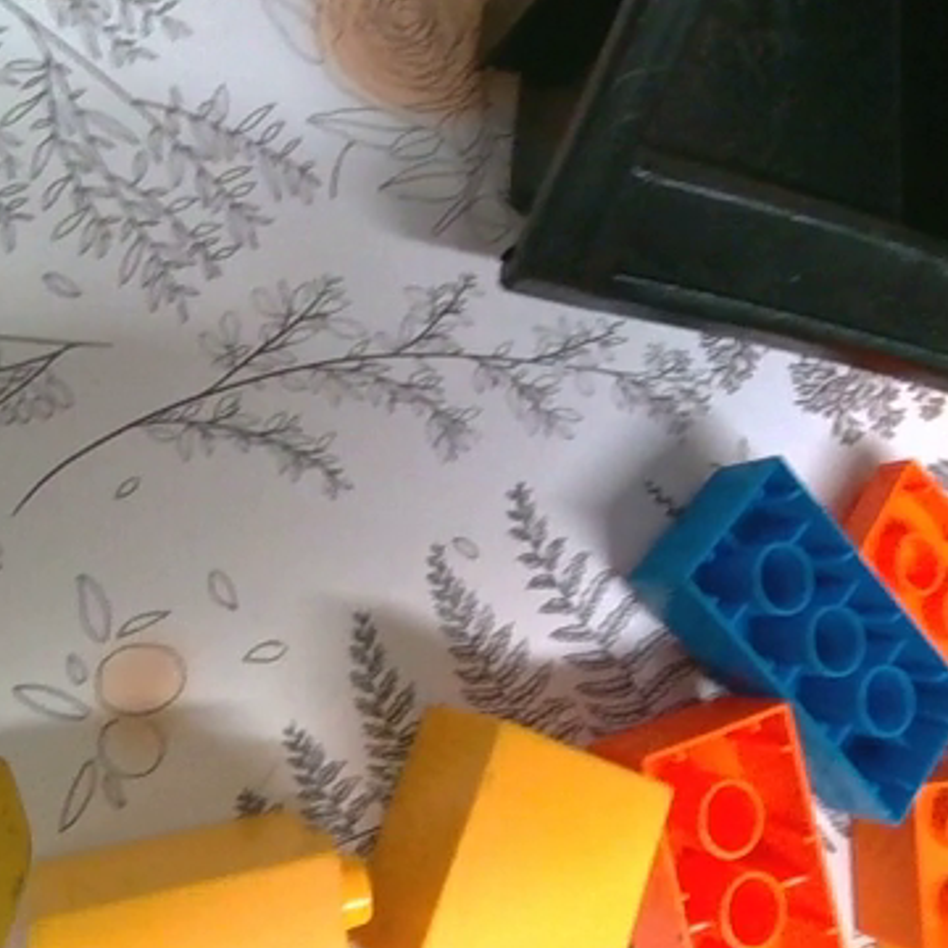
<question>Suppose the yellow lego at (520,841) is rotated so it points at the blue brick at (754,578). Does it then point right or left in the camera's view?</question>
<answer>right</answer>
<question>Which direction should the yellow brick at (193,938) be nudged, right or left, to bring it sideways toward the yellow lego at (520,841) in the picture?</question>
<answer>right</answer>
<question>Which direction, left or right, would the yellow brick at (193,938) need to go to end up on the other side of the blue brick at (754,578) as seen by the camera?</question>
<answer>right</answer>
